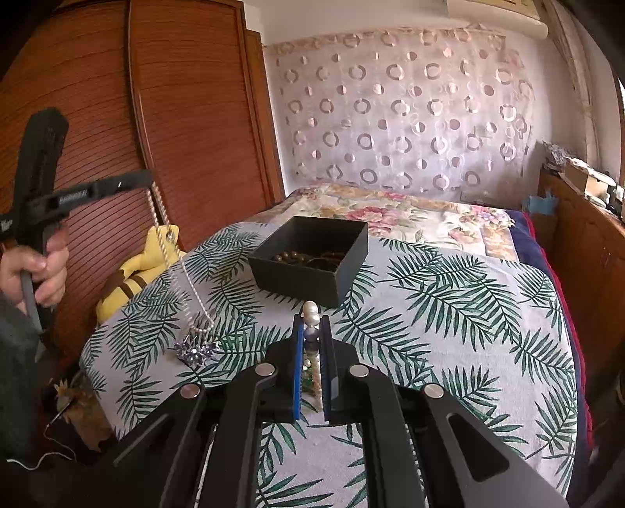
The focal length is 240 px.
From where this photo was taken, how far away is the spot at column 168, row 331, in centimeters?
29.2 centimeters
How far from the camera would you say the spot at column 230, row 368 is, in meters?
0.237 meters
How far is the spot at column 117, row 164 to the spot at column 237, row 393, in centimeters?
101.1 centimeters
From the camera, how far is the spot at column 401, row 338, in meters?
0.238 meters
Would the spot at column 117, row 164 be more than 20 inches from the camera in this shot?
Yes
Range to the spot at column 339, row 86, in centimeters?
167.4 centimeters
